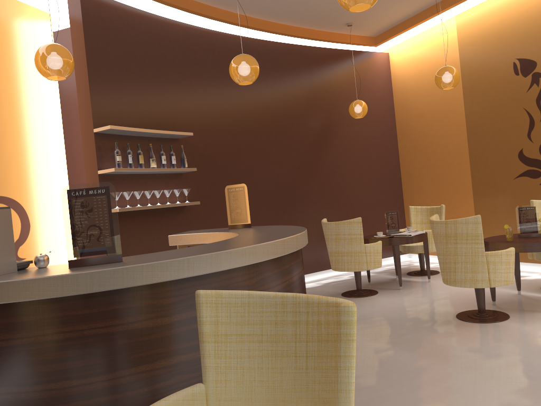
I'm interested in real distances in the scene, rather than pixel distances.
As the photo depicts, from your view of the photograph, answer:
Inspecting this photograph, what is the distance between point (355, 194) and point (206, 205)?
294 centimetres

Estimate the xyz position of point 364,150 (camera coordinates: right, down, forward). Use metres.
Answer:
(1.65, -0.92, 8.22)

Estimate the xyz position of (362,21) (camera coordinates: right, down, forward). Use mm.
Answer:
(1464, -2873, 7440)

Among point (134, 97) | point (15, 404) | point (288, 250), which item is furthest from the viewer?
point (134, 97)

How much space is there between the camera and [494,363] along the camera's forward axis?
11.1 ft

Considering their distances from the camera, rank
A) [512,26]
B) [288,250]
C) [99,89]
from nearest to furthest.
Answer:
[288,250] → [99,89] → [512,26]

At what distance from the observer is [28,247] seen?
4986 millimetres

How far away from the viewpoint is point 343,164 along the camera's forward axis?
799 cm

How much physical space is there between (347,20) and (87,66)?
4174 mm

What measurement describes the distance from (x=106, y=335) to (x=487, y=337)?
10.5 feet

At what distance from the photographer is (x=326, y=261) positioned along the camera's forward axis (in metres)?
7.70

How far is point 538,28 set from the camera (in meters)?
6.12

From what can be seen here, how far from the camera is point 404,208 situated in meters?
8.59

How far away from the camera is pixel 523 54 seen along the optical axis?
6.32 m

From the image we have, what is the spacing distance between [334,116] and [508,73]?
2.66 m

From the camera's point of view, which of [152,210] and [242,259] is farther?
[152,210]

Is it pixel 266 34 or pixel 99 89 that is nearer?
pixel 99 89

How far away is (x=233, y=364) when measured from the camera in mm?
1777

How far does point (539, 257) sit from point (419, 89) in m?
3.78

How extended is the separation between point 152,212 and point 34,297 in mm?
3558

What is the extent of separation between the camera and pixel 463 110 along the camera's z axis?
7257 millimetres

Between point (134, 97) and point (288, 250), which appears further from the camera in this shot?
point (134, 97)

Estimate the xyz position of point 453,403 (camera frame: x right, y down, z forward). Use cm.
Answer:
(111, 121, 284)
